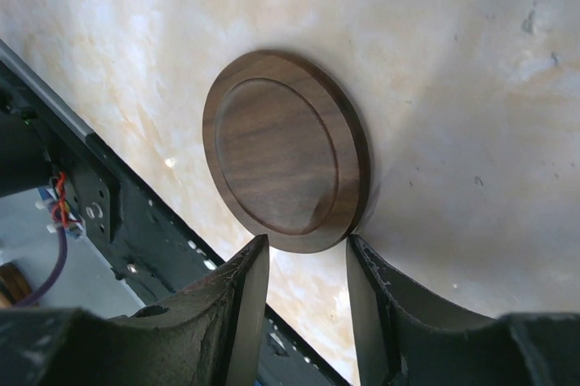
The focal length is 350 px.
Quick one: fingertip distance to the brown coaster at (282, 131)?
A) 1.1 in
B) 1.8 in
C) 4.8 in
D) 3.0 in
B)

